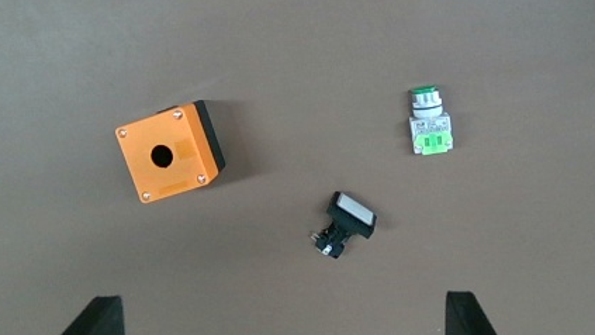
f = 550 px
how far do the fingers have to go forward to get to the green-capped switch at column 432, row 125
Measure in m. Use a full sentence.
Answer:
Projected onto the approach axis, the distance from the fingertips to the green-capped switch at column 432, row 125 comes to 0.359 m.
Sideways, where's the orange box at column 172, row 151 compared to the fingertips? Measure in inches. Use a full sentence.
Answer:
Relative to the jaws, the side-to-side position of the orange box at column 172, row 151 is 5.1 in left.
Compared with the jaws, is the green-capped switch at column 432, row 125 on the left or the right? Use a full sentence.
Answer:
The lateral correction needed for the green-capped switch at column 432, row 125 is to the right.
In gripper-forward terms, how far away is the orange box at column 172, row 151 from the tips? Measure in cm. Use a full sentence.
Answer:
The forward distance from the fingertips along the tool axis to the orange box at column 172, row 151 is 33.8 cm.
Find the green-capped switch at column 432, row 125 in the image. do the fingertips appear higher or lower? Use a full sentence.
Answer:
The fingertips are lower in the image.
